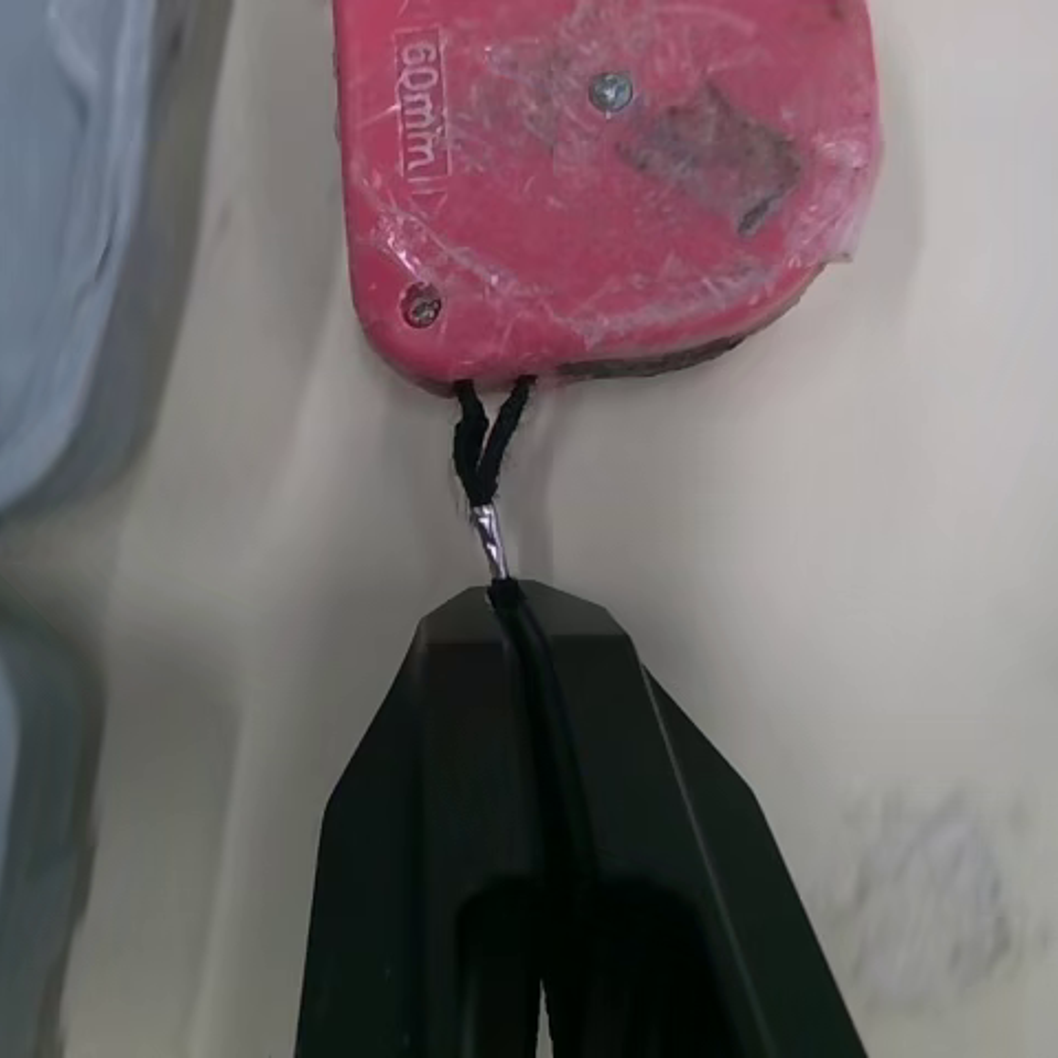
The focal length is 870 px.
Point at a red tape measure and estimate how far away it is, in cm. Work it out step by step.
Pixel: (600, 179)
Endpoints: (344, 196), (869, 196)
Span in the image = 869 - 344 = 525 px
Real span: about 5.4 cm
Distance from the camera = focal length * real span / span in the image = 870 * 5.4 / 525 = 8.9 cm
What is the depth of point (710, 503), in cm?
9.8
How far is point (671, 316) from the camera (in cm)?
9.0
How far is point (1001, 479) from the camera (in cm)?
9.5
